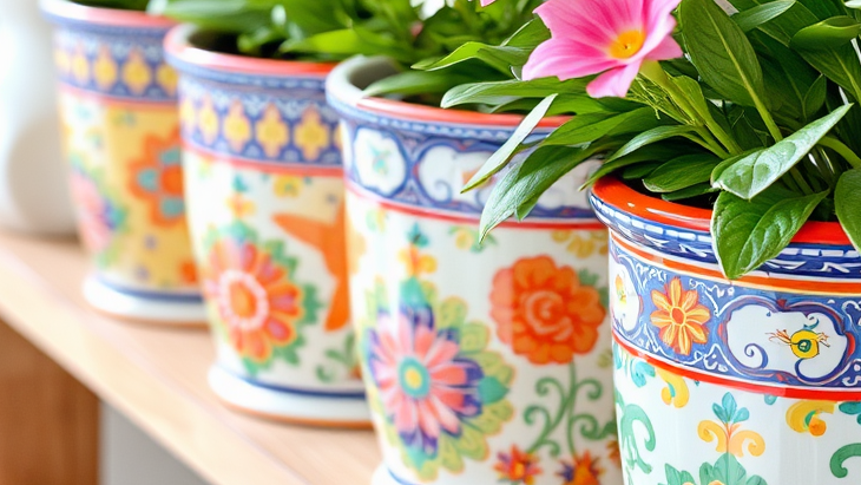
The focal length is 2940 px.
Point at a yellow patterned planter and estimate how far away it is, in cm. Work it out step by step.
Location: (123, 159)
Opposite edges: (94, 8), (155, 321)
Apparent span = sqrt((155 - 94)**2 + (321 - 8)**2) = 319 px
True span ~ 14.9 cm
Distance from the camera = focal length * true span / apparent span = 2940 * 14.9 / 319 = 137.3 cm
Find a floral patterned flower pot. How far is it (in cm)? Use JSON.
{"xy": [829, 484], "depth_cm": 91.9}
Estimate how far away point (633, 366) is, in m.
0.957
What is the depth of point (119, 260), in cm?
139.5
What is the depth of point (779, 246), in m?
0.890
